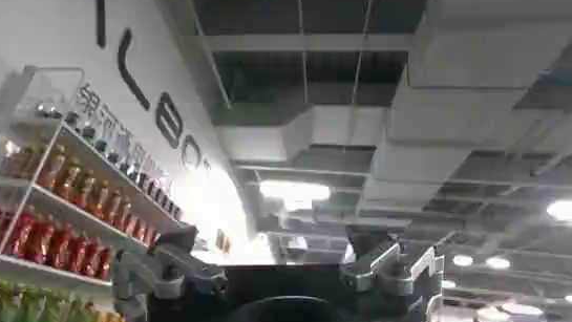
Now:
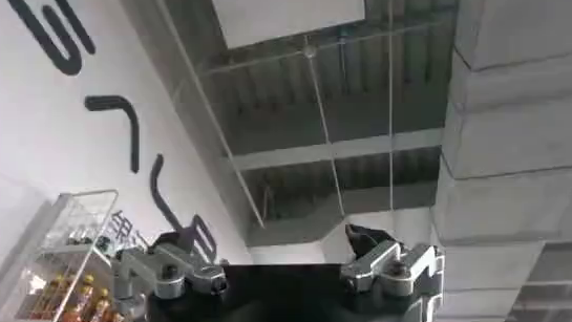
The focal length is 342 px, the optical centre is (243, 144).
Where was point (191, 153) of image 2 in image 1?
[158, 29]
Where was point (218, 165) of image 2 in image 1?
[189, 42]
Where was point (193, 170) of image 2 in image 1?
[160, 47]
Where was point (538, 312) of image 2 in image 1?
[453, 202]
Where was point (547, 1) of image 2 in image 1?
out of view
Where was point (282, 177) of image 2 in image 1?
[253, 66]
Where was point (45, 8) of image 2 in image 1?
out of view
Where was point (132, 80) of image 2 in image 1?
out of view
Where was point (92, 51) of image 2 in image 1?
out of view
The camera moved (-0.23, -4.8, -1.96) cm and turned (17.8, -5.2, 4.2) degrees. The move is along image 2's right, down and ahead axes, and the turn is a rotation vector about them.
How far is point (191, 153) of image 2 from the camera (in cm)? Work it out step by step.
Match in image 1: (158, 29)
Lens distortion: small
Without the rotation = (158, 29) rotated by (-17.8, 5.2, -4.2) degrees = (190, 145)
Disparity in y = 145 - 153 = -8 px, too small to triangulate
Depth by eye: about 183.4 cm
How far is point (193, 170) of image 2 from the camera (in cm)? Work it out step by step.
Match in image 1: (160, 47)
Lens distortion: small
Without the rotation = (160, 47) rotated by (-17.8, 5.2, -4.2) degrees = (192, 161)
Disparity in y = 161 - 170 = -9 px, too small to triangulate
Depth by eye: about 182.3 cm
